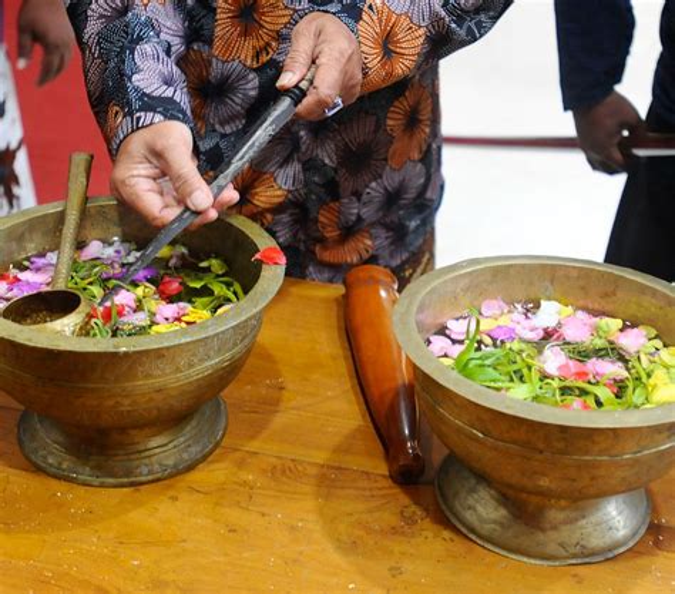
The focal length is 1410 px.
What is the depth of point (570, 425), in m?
1.066
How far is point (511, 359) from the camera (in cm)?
119.1
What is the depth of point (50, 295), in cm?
125.2
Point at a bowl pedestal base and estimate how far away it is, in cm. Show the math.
Position in the image: (541, 519)
Edges: (439, 502), (638, 536)
Size in the image = √((638 - 439)² + (536 - 502)²) = 202 px
Actual size ≈ 17.0 cm
Depth = focal length × actual size / size in the image = 1410 × 17.0 / 202 = 118.7 cm
